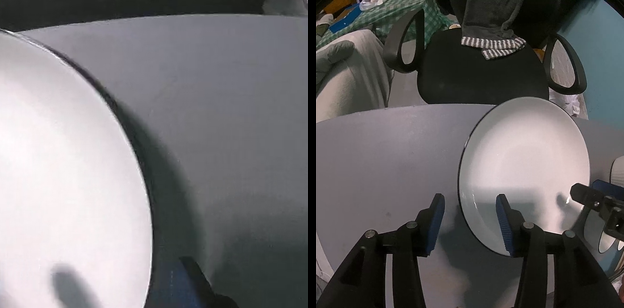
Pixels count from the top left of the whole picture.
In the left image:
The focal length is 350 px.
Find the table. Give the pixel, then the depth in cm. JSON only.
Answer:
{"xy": [266, 120], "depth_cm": 16.7}

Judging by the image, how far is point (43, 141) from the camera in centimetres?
14.2

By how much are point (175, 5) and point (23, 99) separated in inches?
12.33

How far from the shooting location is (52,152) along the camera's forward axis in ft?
0.465

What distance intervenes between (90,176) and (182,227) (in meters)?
0.057

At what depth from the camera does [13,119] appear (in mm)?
142

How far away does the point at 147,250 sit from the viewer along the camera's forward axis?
0.392 ft

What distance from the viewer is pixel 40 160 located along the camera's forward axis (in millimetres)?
144

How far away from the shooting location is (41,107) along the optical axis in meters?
0.134

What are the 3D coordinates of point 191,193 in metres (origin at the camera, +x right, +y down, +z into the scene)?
(0.018, 0.018, 0.167)

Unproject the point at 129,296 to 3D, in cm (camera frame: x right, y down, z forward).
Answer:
(-0.8, 5.3, 12.3)

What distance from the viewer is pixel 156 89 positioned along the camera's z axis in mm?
166

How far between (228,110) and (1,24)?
35.9 cm

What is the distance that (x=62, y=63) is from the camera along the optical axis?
116 millimetres

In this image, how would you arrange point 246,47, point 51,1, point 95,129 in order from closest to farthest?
point 95,129, point 246,47, point 51,1

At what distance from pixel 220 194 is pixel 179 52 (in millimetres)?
71

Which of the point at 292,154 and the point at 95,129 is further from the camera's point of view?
the point at 292,154

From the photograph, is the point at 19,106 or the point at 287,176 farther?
the point at 287,176
